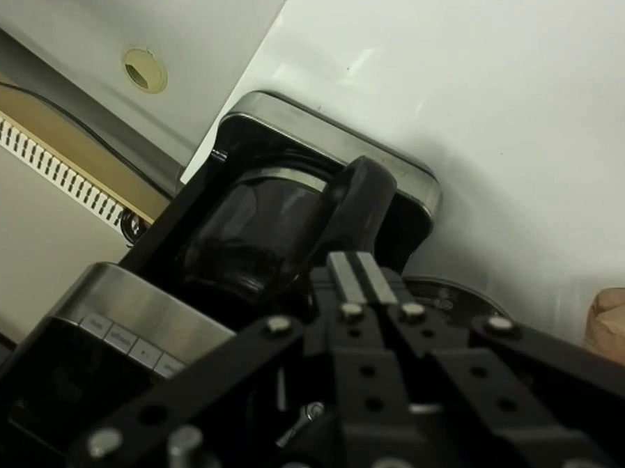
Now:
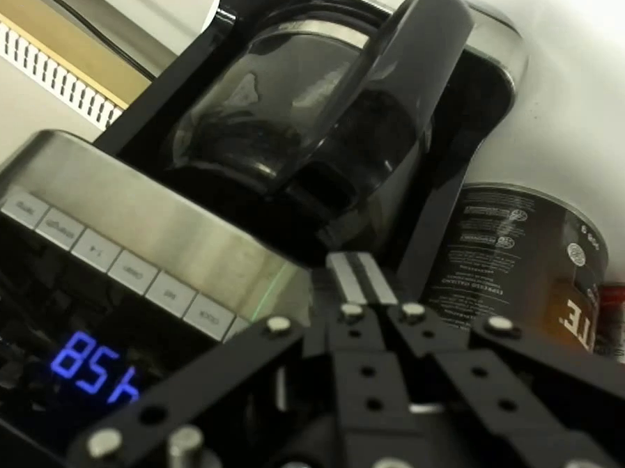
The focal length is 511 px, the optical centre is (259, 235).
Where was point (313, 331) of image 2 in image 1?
on the gripper
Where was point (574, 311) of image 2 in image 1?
hidden
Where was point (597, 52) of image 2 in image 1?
[488, 191]
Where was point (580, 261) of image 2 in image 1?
hidden
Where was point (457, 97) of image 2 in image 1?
[391, 222]
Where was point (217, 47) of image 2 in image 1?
[212, 179]
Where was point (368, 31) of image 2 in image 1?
[325, 178]
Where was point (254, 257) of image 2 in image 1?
hidden
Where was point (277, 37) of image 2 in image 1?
[259, 180]
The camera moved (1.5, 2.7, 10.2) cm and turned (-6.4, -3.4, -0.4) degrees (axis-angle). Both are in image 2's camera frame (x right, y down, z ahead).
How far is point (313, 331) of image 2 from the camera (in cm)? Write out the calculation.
In image 1: it moves with the camera, so can't triangulate
Depth by eye ≈ 12.8 cm
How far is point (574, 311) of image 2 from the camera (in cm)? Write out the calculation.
In image 1: hidden, so can't triangulate
Depth by eye ≈ 35.1 cm
